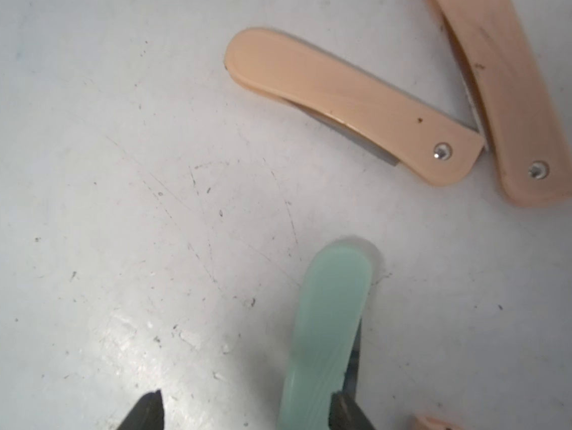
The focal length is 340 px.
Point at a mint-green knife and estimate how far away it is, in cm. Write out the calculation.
Pixel: (337, 282)
Endpoints: (286, 377), (342, 387)
Apparent span = √((342 − 286)² + (387 − 377)²) = 57 px
Actual span ≈ 2.0 cm
Distance = focal length × actual span / apparent span = 340 × 2.0 / 57 = 11.9 cm
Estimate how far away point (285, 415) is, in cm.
12.0
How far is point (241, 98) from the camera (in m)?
0.14
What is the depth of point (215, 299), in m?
0.13
